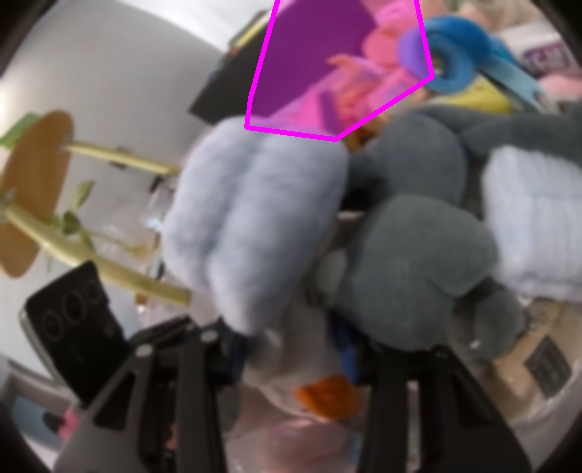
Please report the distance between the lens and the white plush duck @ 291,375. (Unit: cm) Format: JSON {"answer_cm": 8.3}
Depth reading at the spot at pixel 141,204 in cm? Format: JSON {"answer_cm": 77.5}
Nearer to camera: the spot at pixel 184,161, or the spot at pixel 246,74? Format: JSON {"answer": "spot at pixel 246,74"}
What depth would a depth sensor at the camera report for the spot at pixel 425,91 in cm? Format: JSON {"answer_cm": 9.5}
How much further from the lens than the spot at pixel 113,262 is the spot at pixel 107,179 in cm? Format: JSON {"answer_cm": 42.6}
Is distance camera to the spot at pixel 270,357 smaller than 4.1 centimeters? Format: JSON {"answer": false}
